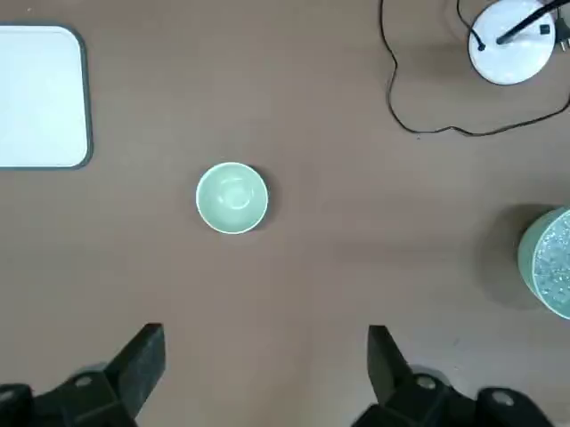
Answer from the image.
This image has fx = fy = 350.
Is the surface at <118, 408> set back farther from the camera than the surface at <194, 209>? (Y/N) Answer: N.
Can you tell how far the surface at <175, 194> is from the camera? Report lengths in millimeters. Answer: 634 millimeters.
Tell me the distance from the camera to the surface at <213, 171>. Report lengths in millimeters. Answer: 586 millimeters.
